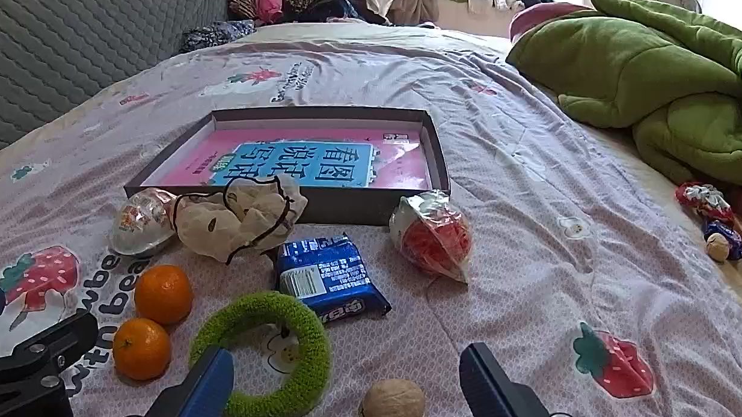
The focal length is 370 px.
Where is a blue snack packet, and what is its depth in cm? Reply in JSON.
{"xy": [329, 283], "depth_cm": 21.5}
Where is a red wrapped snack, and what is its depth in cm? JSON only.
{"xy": [433, 234], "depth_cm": 22.0}
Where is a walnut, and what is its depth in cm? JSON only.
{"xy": [391, 406], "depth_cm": 16.0}
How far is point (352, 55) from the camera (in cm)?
81.1
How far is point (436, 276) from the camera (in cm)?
24.8
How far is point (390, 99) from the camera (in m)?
0.569
